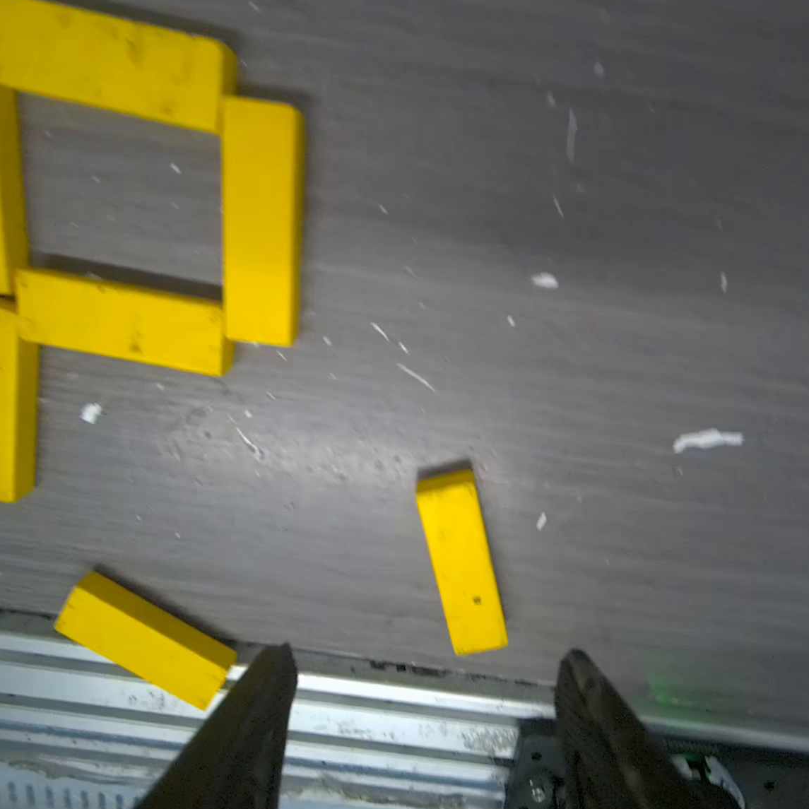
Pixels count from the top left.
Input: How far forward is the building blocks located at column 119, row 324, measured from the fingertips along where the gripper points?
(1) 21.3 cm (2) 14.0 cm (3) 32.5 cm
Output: (2)
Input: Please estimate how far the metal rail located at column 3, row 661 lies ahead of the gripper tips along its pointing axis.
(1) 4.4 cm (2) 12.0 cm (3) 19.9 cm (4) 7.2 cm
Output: (2)
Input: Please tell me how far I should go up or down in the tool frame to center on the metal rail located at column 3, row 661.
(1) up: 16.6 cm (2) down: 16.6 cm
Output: (2)
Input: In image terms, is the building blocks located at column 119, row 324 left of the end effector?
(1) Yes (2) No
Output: (1)
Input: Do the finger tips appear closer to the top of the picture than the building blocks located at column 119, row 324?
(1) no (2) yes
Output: (1)
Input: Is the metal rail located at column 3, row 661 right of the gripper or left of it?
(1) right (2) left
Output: (2)
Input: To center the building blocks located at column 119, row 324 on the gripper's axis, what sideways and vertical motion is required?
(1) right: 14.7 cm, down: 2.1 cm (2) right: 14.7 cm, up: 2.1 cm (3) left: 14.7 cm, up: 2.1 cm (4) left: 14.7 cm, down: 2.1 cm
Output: (3)
